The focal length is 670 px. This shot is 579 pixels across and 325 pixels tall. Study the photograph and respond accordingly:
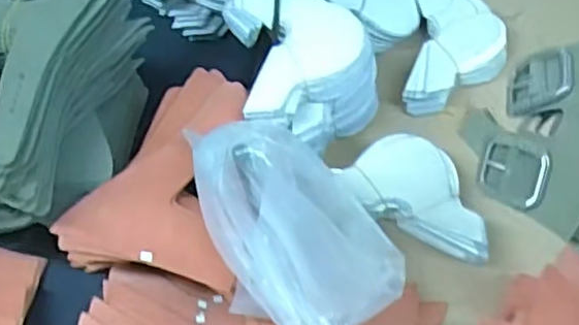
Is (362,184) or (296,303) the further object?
(362,184)

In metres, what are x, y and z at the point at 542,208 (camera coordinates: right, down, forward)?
(0.158, 0.029, 0.415)

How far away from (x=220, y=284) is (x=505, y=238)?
10.61 inches

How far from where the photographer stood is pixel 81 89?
1.766ft

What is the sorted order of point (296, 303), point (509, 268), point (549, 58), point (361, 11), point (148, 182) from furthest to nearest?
point (361, 11)
point (509, 268)
point (148, 182)
point (296, 303)
point (549, 58)

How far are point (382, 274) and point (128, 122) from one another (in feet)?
0.927

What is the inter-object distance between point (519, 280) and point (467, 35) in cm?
25.3

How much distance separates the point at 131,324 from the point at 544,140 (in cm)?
35.0

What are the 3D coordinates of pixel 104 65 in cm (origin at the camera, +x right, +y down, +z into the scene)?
(-15.1, -8.0, 55.4)

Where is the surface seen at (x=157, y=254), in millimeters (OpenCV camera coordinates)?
(-101, 70, 524)

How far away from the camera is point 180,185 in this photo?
1.787 feet

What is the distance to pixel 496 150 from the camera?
1.418ft

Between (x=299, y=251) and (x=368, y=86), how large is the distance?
23.4cm

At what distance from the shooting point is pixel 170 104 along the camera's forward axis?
58.6cm

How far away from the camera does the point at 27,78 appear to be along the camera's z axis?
505 millimetres

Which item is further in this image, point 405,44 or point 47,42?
point 405,44

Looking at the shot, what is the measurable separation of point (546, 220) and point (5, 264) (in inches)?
17.85

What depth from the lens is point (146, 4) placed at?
69.7 centimetres

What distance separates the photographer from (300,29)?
0.597 m

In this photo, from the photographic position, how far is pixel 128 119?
2.126 feet

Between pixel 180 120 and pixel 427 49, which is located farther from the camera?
pixel 427 49

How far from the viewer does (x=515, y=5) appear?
30.10 inches

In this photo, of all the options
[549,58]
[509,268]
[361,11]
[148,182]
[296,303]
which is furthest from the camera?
[361,11]
